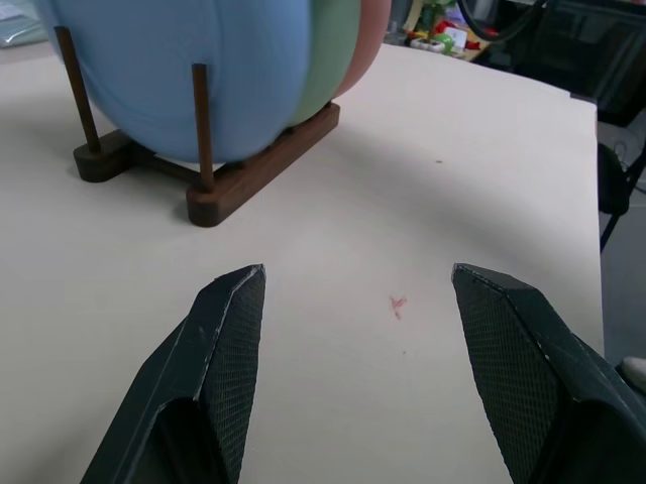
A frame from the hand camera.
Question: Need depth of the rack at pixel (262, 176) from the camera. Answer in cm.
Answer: 29.1cm

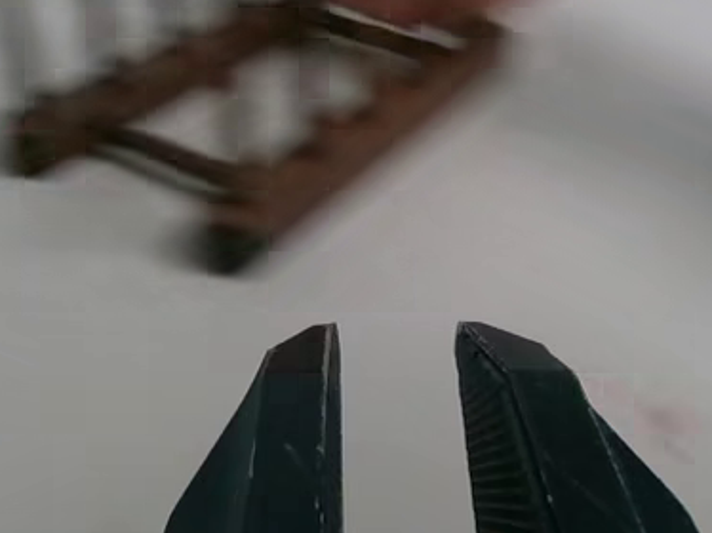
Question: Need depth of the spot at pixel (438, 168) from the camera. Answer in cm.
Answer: 29.9cm

